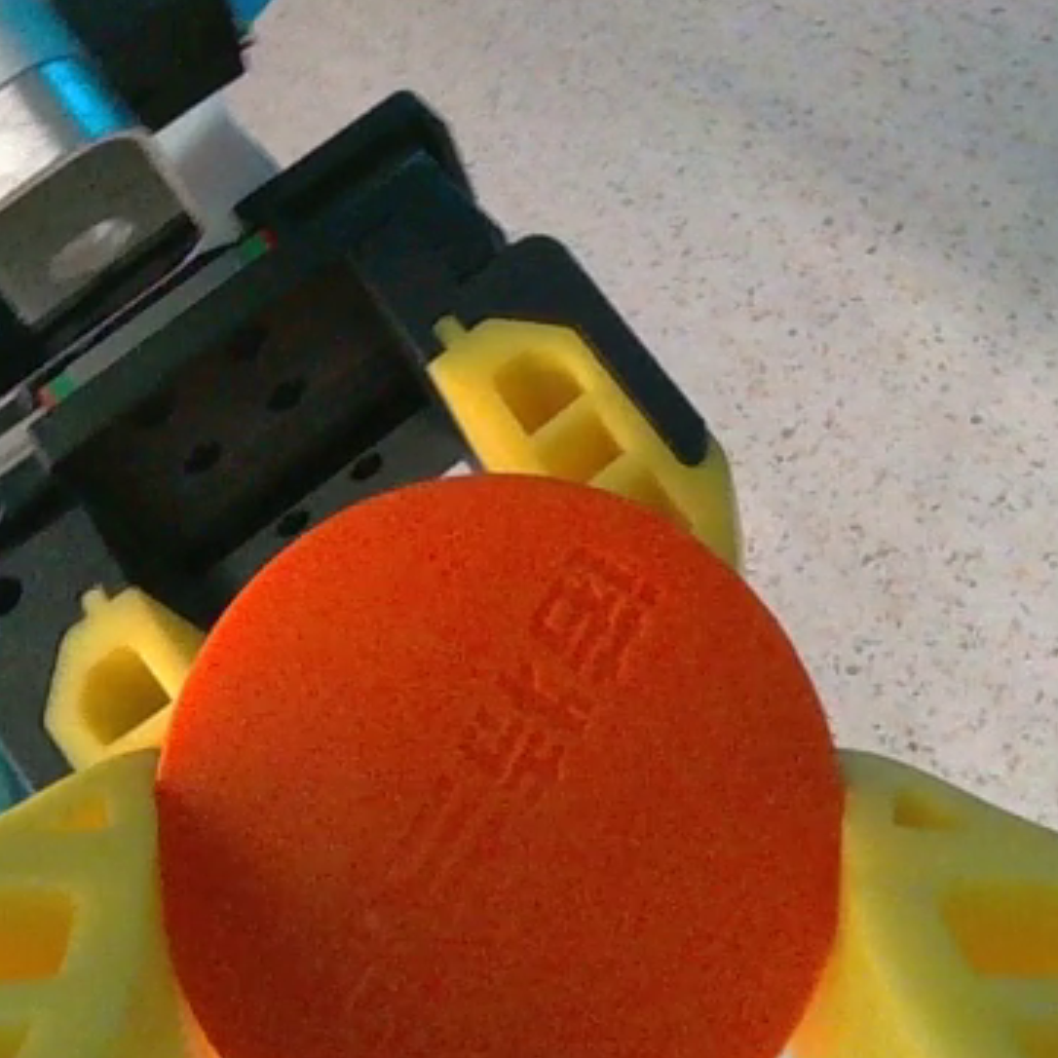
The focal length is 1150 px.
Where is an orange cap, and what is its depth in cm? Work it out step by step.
Pixel: (498, 781)
Endpoints: (159, 786), (840, 786)
Apparent size = 840 - 159 = 681 px
True size ~ 4.6 cm
Depth = focal length * true size / apparent size = 1150 * 4.6 / 681 = 7.8 cm
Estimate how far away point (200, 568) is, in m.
0.191
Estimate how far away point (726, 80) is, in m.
0.478
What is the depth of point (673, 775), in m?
0.077
